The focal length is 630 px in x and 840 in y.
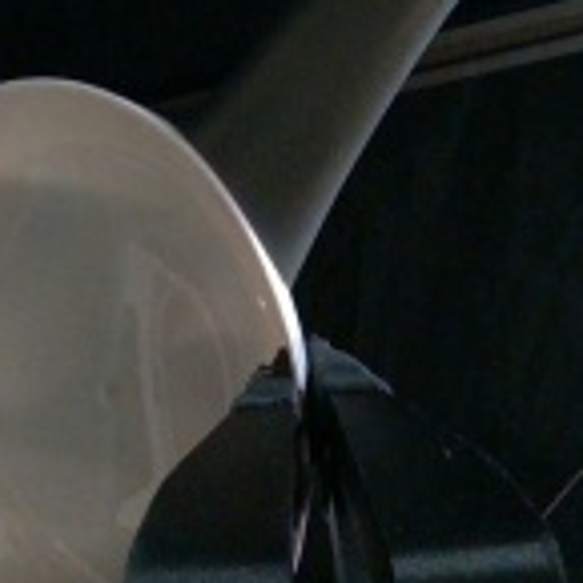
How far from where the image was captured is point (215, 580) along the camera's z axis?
2.84 inches

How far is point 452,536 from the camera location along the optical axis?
7.7 cm

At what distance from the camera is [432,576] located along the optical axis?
0.239 feet

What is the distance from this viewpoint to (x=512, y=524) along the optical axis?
7.8cm

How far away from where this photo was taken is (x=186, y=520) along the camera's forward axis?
0.262 feet

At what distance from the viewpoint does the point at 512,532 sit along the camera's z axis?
77mm
